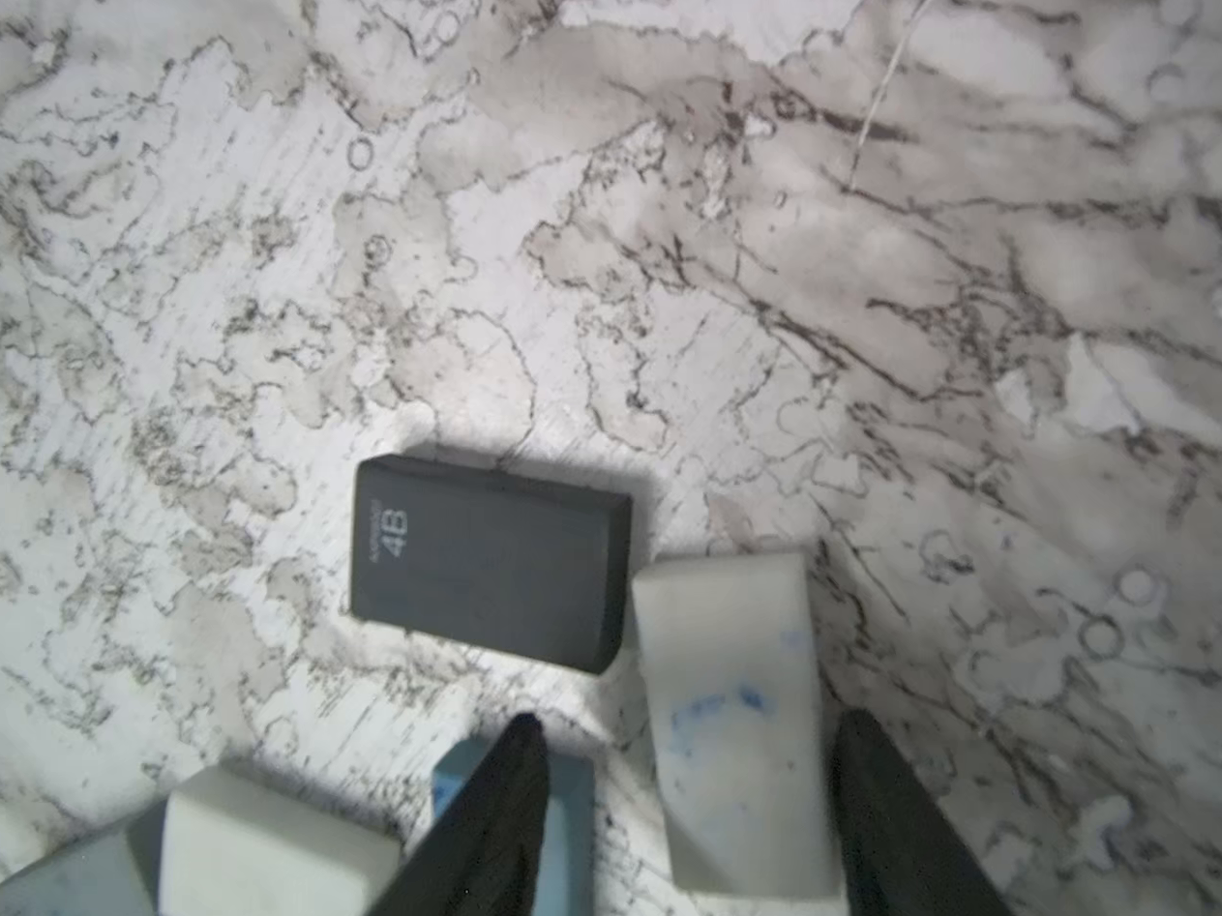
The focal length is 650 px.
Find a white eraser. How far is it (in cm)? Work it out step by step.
Pixel: (727, 627)
Edges: (654, 739), (820, 720)
Span in the image = √((820 − 654)² + (739 − 720)²) = 167 px
Real span ≈ 2.5 cm
Depth = focal length × real span ÷ span in the image = 650 × 2.5 ÷ 167 = 9.7 cm
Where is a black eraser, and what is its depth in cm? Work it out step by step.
Pixel: (488, 558)
Edges: (353, 537), (626, 586)
Span in the image = √((626 − 353)² + (586 − 537)²) = 277 px
Real span ≈ 4.6 cm
Depth = focal length × real span ÷ span in the image = 650 × 4.6 ÷ 277 = 10.8 cm
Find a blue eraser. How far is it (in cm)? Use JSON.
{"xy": [558, 864], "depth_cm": 10.2}
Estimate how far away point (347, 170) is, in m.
0.117
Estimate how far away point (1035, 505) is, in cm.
9.2
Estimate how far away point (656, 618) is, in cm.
9.5
